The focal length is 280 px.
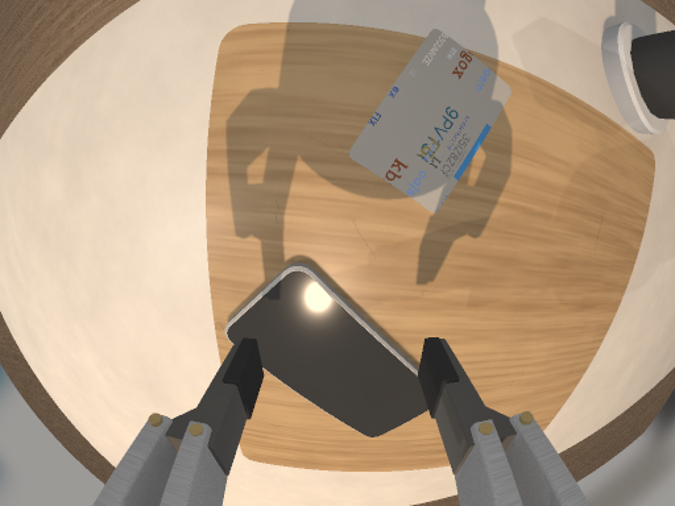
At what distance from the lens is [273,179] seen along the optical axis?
131mm

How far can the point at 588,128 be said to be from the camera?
11.4 centimetres

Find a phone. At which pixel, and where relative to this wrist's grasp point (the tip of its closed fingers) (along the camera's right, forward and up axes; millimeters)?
[330,352], offset (-6, 44, -13)

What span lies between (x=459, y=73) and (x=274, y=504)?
493mm

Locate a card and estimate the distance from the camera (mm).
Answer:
[431,121], 120 mm

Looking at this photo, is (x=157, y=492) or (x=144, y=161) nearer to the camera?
(x=157, y=492)

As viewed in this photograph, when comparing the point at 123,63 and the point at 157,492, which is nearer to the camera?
the point at 157,492

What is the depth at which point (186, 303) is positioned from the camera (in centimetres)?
15.6

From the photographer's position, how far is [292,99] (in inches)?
4.64

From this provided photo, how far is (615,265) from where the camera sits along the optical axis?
0.145 meters

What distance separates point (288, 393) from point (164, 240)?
0.435 feet

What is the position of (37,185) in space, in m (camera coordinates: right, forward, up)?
(-0.250, 0.127, 0.056)

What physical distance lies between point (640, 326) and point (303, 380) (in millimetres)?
365

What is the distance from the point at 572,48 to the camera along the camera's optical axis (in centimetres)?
9.6

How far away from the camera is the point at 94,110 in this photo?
11.3cm

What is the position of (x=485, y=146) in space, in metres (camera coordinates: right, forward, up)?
(0.078, 0.123, 0.056)

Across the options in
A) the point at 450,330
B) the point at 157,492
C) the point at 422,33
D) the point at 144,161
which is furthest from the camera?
the point at 450,330

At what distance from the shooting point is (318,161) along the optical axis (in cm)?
12.8

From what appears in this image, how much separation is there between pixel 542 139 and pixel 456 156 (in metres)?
0.061
